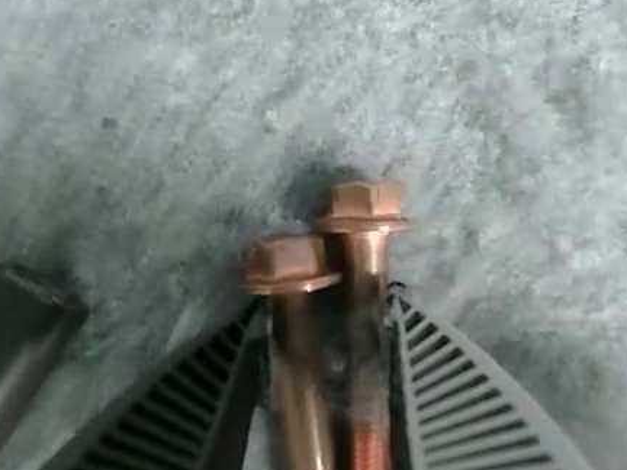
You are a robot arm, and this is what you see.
the spot at pixel (250, 99) camera depth: 13 cm
z offset the spot at pixel (396, 179) from the spot at pixel (76, 456): 4 cm
true distance the spot at pixel (76, 456) to the spot at pixel (437, 327): 6 cm
the spot at pixel (311, 335) depth estimate: 12 cm
3D dist the spot at pixel (350, 374) to the spot at pixel (250, 99): 6 cm
